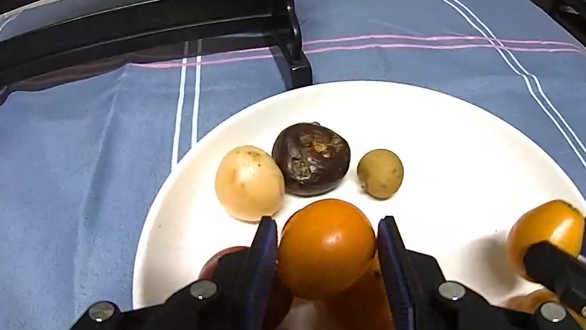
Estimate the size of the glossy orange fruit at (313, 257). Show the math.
Physical size ≈ 4.0 cm
Opposite edges: (283, 284), (364, 214)
Size in the image = √((364 − 283)² + (284 − 214)²) = 107 px
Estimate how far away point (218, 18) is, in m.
0.269
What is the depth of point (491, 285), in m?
0.166
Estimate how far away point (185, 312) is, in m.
0.069
